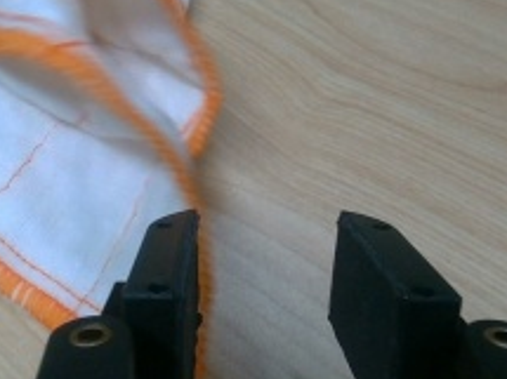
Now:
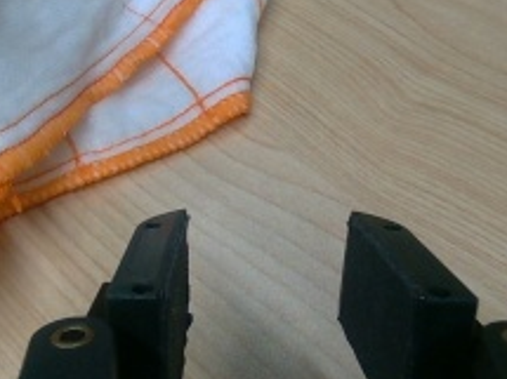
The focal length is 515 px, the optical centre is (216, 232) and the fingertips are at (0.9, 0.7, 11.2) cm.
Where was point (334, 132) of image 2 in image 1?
[251, 129]
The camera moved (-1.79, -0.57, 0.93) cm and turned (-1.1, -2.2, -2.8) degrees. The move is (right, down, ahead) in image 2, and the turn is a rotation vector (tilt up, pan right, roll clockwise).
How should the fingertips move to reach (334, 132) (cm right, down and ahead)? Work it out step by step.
In image 1: (251, 129)
Lens distortion: small
Without the rotation = (251, 129) rotated by (1.1, 2.2, 2.8) degrees = (276, 121)
Shift in x = 276 − 334 = -58 px
Pixels from centre = 276 − 216 = 60 px
Depth = (focal length × move right − pixels from centre × move ahead) ÷ shift = (515 × (-1.79) − 60 × 0.93) ÷ (-58) = (-921.85 − 55.8) ÷ (-58) = -977.65 ÷ (-58) = 16.9 cm
Right of the camera = (x − centre x) × depth ÷ focal length = (334 − 216) × 16.9 ÷ 515 = 3.9 cm
Down from the camera = (y − centre y) × depth ÷ focal length = (132 − 232) × 16.9 ÷ 515 = -3.3 cm
Offset = (right, down, depth) − fingertips = (3.9, -3.3, 16.9) − (0.9, 0.7, 11.2) = (3.0, -4.0, 5.7) cm
Between the fingers? no
